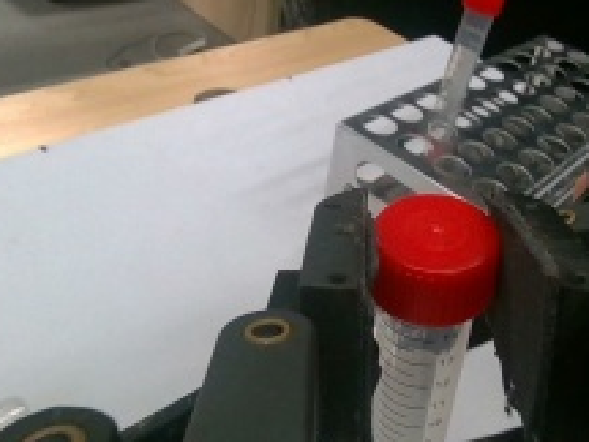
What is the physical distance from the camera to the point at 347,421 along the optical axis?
7.8cm

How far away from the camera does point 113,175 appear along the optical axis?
37.5 centimetres

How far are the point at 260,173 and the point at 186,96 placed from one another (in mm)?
141

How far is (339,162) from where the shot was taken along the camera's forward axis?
0.321 m

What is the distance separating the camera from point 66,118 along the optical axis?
1.487 ft

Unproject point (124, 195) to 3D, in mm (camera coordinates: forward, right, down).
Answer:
(362, -98, -15)

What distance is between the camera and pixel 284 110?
45.7cm

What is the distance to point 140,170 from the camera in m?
0.381

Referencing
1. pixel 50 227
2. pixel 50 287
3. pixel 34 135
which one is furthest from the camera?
pixel 34 135

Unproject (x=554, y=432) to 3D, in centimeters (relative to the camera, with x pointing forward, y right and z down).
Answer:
(8.3, 3.8, 3.1)

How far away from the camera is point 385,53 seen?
1.834 ft

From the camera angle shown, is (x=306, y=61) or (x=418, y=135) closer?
(x=418, y=135)

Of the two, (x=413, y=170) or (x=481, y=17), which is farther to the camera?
(x=481, y=17)

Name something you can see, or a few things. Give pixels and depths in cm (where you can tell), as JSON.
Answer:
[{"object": "red screw cap", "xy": [437, 257], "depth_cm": 8.9}, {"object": "clear graduated tube", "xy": [415, 410]}]

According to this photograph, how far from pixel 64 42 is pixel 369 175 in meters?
1.902

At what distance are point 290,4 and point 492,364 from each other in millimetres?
1838

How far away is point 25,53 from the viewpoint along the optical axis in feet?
6.190

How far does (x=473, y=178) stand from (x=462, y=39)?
0.317ft
